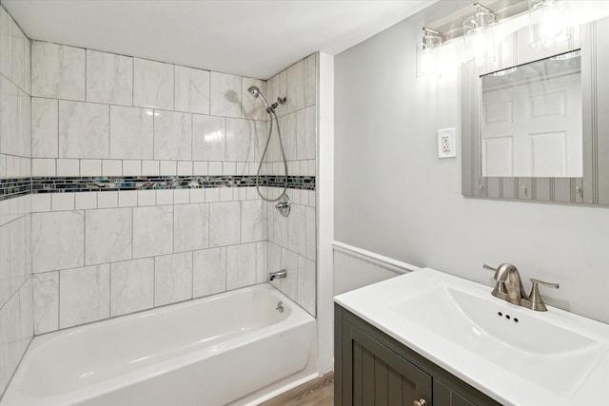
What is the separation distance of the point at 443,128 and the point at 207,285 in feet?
6.81

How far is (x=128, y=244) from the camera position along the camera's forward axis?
85.3 inches

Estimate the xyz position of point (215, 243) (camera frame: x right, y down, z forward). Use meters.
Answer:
(-0.74, 0.34, 2.51)

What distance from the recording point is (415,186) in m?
1.58

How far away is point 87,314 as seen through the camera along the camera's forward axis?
205 cm

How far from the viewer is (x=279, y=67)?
92.6 inches

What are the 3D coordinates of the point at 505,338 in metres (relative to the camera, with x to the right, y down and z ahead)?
(0.73, 0.49, 1.09)

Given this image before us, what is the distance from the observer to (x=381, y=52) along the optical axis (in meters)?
1.74

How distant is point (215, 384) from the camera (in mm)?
1729

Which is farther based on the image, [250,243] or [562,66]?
[250,243]

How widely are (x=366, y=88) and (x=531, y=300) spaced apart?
4.47ft

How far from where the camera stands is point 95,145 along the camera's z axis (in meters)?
2.04

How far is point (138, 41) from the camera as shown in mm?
1885

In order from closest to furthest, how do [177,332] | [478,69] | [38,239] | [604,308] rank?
[604,308], [478,69], [38,239], [177,332]

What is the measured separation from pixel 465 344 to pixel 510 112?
3.01 feet

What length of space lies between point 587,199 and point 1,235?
2.37 m

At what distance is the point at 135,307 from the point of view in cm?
220

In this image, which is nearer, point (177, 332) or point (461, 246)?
point (461, 246)

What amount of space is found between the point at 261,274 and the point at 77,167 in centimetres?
160

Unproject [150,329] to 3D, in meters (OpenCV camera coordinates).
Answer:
(-1.12, 0.92, 2.20)

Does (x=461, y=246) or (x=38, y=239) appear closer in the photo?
(x=461, y=246)

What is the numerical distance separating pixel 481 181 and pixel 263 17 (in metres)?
1.36

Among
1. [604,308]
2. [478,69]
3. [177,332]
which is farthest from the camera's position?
[177,332]
